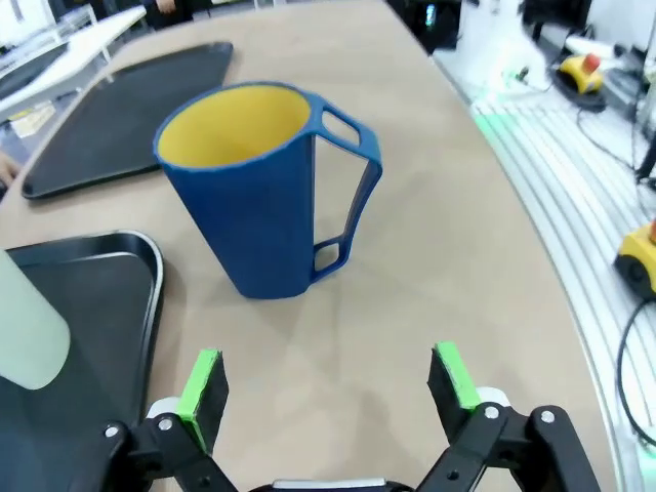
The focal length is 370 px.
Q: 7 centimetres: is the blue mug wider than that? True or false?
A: true
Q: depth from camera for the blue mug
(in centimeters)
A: 16.1 centimetres
